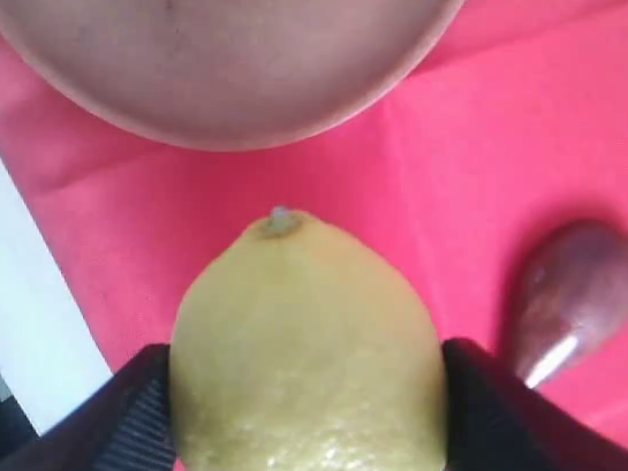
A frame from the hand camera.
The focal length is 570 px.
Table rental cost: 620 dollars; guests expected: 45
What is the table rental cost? The table rental cost is 620 dollars.
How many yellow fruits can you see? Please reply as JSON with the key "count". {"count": 1}
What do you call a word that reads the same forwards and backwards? A word that reads the same forwards and backwards is called a palindrome.
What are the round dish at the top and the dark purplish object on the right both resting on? They are both resting on a bright pink cloth-like surface.
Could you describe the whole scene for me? This is a close view looking down on a bright pink surface, with a large yellow fruit in front between two dark gripper fingers. Part of a round, pale pinkish dish shows at the top, and a blurry dark purplish object lies on the right. A strip of white runs along the left side.
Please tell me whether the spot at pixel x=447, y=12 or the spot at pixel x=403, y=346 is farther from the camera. spot at pixel x=447, y=12
